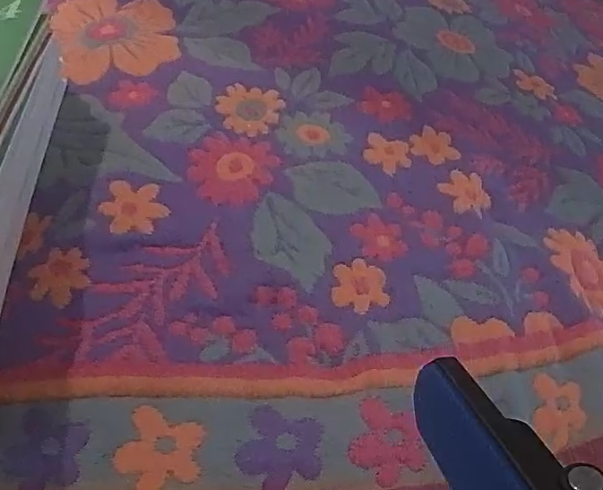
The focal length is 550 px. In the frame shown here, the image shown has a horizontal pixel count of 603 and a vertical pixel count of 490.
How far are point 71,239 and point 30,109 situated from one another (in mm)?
64

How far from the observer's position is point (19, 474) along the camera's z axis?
145 mm

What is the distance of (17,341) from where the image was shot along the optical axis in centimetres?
17.7

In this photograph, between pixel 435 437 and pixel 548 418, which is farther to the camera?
pixel 548 418

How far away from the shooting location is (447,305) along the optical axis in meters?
0.22

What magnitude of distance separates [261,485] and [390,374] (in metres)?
0.06

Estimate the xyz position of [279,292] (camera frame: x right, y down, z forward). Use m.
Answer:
(-0.008, 0.018, 0.214)

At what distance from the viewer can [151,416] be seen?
16.9 centimetres

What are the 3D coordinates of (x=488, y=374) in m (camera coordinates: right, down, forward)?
(0.073, 0.050, 0.200)

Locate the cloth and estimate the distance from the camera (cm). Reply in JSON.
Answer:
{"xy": [370, 188], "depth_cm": 26.3}

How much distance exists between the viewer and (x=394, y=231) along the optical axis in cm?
24.6

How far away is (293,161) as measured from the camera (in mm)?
268

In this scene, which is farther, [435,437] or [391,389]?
[391,389]

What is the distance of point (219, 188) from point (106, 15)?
197mm

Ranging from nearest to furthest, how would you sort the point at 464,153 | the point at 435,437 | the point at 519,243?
the point at 435,437 → the point at 519,243 → the point at 464,153

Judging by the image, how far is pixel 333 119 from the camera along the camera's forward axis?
0.976 feet

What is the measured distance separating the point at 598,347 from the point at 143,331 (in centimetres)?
19.0

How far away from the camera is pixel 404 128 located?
0.987 feet
